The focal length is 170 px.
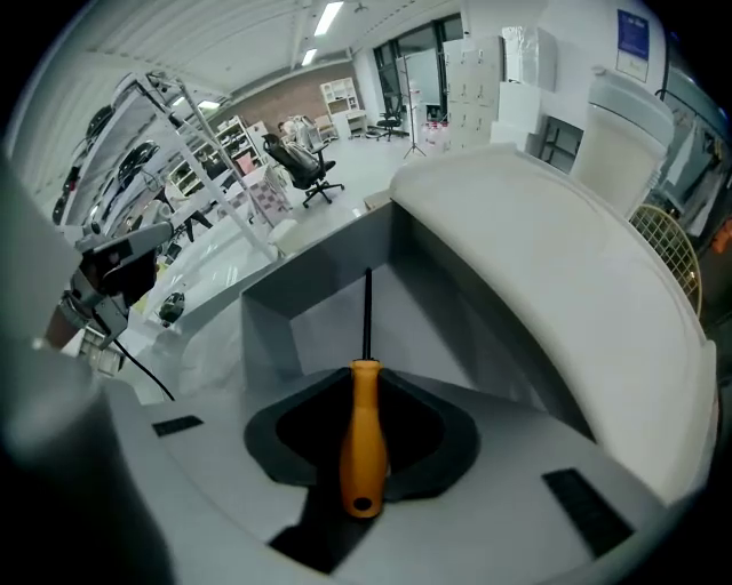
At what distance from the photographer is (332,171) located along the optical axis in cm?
292.2

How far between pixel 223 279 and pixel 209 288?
251mm

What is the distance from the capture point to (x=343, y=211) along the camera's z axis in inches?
80.29

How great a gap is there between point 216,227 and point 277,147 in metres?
1.10

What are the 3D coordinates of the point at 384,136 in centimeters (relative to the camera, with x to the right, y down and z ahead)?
(48.7, -404.9, 372.1)

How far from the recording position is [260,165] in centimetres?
417.6

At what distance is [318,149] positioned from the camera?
1.69 meters

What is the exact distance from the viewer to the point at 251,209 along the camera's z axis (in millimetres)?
1345

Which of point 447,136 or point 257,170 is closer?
point 257,170

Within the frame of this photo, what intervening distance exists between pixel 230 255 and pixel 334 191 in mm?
1743

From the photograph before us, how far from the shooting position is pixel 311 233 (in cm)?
193.3

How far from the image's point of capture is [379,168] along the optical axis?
8.442 ft

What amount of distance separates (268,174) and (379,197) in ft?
4.31

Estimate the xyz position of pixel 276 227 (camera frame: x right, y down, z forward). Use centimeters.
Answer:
(-85.6, -56.9, 147.7)

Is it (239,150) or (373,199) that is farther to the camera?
(239,150)

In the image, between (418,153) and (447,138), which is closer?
(447,138)

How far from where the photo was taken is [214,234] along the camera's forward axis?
1.26 meters
